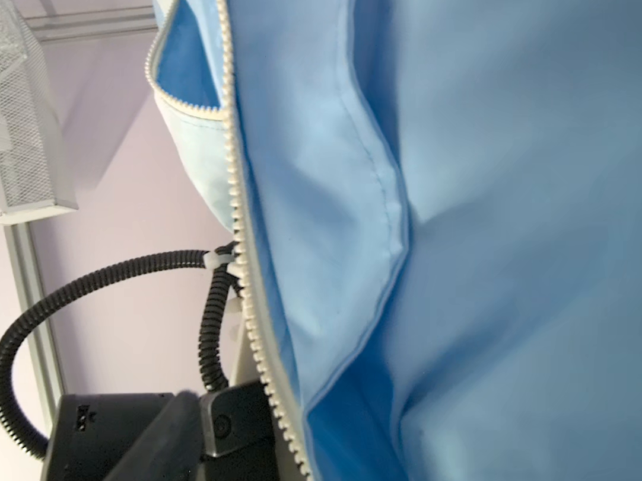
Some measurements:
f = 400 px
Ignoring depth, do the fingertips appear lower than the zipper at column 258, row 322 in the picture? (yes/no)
yes
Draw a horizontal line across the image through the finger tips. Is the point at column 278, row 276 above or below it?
above
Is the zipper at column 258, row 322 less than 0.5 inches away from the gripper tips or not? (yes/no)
no
